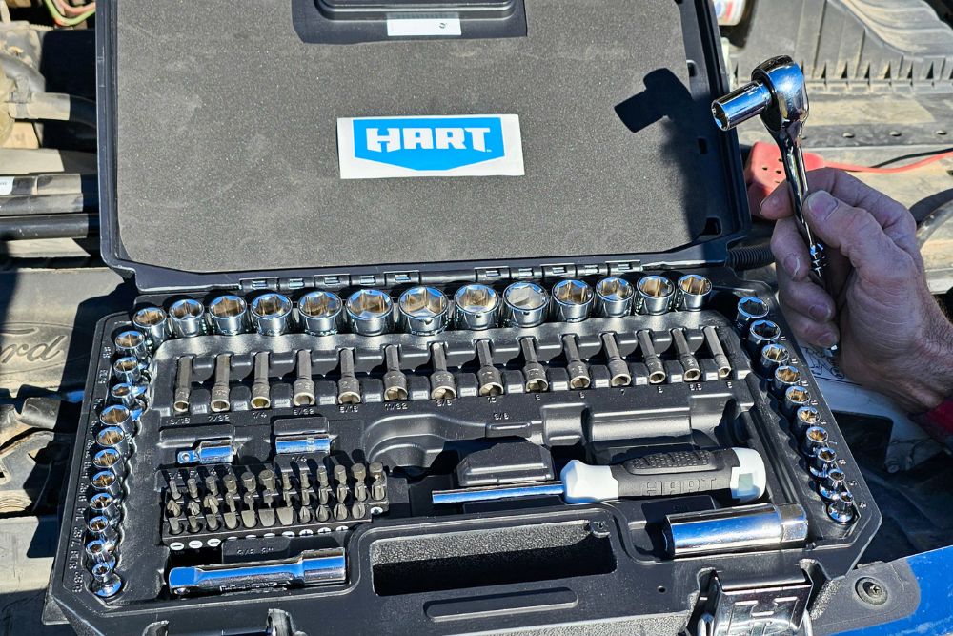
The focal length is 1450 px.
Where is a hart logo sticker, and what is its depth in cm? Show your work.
Pixel: (431, 147)
Endpoints: (337, 147), (522, 147)
Apparent size = 522 − 337 = 185 px
Actual size ≈ 11.5 cm
Distance from the camera = focal length × actual size / apparent size = 1450 × 11.5 / 185 = 90.1 cm
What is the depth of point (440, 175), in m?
0.90
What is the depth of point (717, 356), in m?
0.86
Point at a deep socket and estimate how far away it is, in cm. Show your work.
Pixel: (221, 384)
Endpoints: (219, 412), (224, 354)
Apparent size = √((224 − 219)² + (412 − 354)²) = 58 px
Actual size ≈ 3.3 cm
Distance from the camera = focal length × actual size / apparent size = 1450 × 3.3 / 58 = 82.5 cm
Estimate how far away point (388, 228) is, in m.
0.89
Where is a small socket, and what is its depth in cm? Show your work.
Pixel: (261, 381)
Endpoints: (260, 408), (261, 351)
Apparent size = √((261 − 260)² + (408 − 351)²) = 57 px
Actual size ≈ 3.3 cm
Distance from the camera = focal length × actual size / apparent size = 1450 × 3.3 / 57 = 83.9 cm
